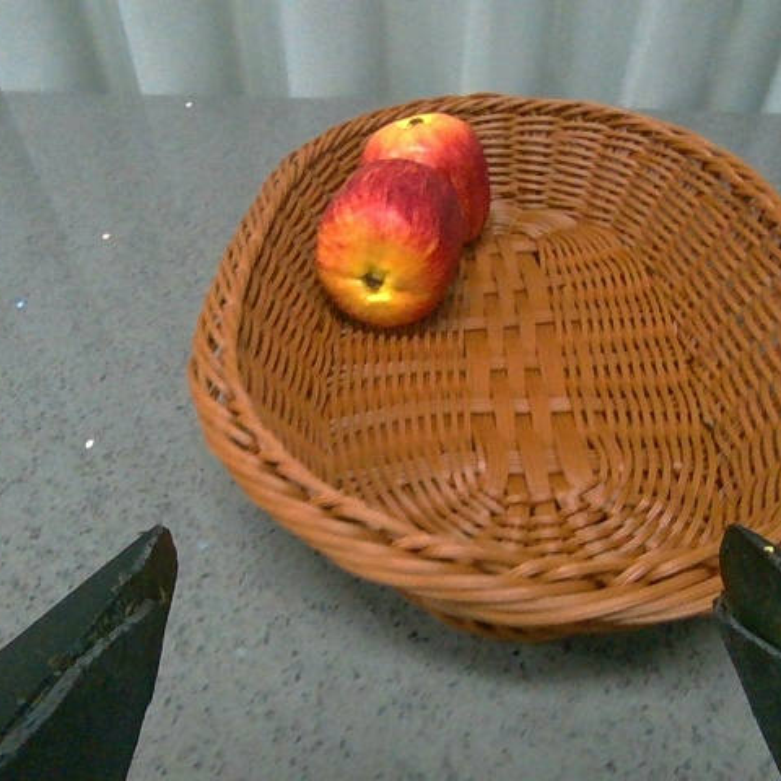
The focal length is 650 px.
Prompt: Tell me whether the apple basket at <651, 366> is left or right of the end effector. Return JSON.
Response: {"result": "right"}

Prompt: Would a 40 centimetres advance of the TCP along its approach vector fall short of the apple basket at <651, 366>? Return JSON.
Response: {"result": false}

